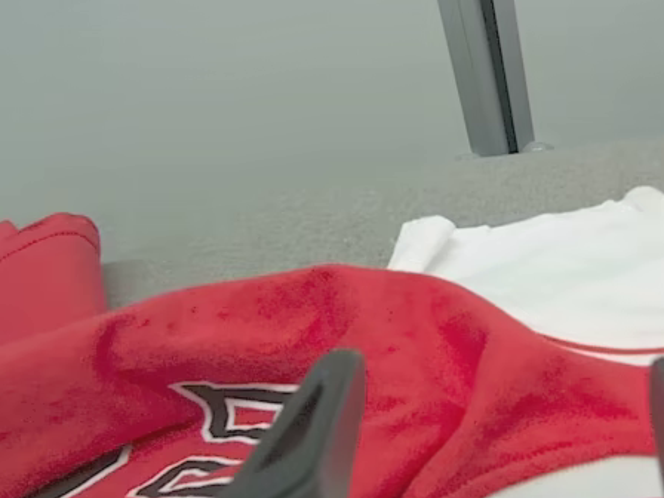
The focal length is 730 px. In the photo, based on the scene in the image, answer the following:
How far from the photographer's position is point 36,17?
0.788 metres

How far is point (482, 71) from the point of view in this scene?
67.9 cm

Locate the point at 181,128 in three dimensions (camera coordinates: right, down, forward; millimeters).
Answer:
(-142, -118, 797)

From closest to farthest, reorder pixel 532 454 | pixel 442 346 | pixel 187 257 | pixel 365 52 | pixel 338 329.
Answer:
pixel 532 454, pixel 442 346, pixel 338 329, pixel 187 257, pixel 365 52

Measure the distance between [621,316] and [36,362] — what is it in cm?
17.6

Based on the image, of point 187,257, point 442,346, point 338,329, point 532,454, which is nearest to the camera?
point 532,454

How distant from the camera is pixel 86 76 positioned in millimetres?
802

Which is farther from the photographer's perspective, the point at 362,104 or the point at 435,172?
the point at 362,104

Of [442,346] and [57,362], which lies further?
[57,362]

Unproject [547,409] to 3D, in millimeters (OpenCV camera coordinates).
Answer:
(52, 39, 169)

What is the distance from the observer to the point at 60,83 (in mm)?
816

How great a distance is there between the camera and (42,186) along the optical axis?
891 mm

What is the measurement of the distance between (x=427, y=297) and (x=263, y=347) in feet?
0.163

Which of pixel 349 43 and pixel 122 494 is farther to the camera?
pixel 349 43

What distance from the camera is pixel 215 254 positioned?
38.2 centimetres

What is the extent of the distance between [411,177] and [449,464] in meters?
0.262

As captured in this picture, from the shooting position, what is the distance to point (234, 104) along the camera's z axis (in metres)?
0.767

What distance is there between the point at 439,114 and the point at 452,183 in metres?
0.336

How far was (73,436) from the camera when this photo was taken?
0.218 metres

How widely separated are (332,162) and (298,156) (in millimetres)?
35

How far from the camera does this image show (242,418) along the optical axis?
0.224 metres

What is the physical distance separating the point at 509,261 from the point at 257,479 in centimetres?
22.2

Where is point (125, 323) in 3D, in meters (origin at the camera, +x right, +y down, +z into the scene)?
(-0.057, 0.022, 0.226)
